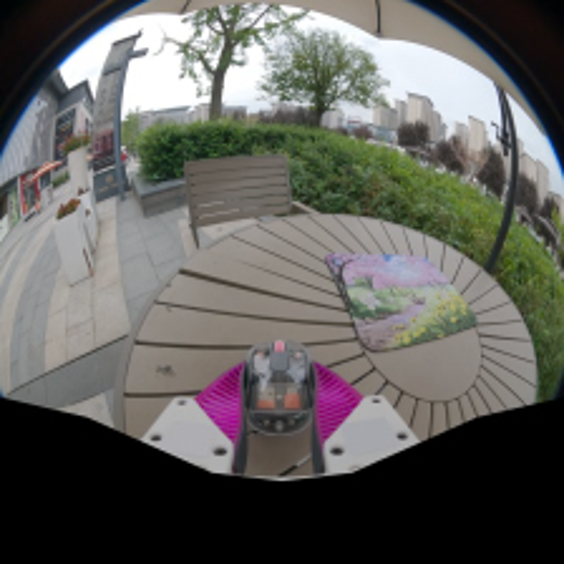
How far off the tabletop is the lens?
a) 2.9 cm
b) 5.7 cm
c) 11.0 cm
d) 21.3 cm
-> d) 21.3 cm
